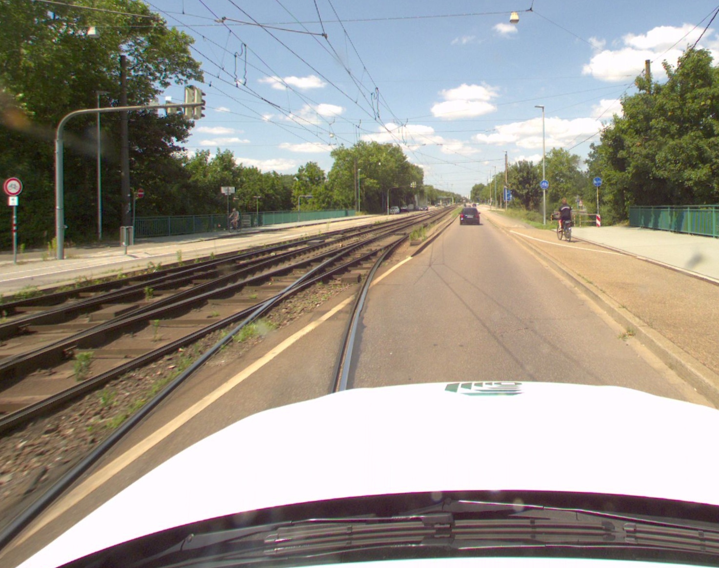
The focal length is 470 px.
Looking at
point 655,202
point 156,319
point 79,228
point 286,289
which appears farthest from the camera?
point 79,228

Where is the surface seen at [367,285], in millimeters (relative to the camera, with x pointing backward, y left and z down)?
(-9185, -229, 21)

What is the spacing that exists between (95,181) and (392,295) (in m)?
34.9

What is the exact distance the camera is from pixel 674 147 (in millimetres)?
17404

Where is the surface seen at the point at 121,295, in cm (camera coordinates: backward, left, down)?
(-1031, 420, 10)

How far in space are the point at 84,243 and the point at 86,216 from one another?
3051 mm

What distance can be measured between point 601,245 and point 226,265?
40.3 ft

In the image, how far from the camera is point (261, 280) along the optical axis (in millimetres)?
11722

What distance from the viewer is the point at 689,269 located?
9.43m

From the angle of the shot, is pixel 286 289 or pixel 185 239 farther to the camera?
pixel 185 239

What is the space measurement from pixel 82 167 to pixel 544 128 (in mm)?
29632

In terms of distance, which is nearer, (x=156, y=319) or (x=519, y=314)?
(x=519, y=314)

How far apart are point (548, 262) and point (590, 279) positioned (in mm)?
4006

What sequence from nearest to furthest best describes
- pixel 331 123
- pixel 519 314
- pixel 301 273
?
pixel 519 314 < pixel 301 273 < pixel 331 123

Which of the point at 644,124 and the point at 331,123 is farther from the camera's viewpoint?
the point at 331,123

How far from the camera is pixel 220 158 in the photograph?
144 ft

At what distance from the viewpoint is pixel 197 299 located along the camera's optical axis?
945cm

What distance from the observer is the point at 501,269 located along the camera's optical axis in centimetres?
1105

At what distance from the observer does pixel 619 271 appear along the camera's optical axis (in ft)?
30.2

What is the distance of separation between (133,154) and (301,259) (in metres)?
26.6

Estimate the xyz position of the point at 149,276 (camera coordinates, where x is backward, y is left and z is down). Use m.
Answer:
(-13.41, 4.89, -0.32)

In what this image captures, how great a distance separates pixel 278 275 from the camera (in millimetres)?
12088

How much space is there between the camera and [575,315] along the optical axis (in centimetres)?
615
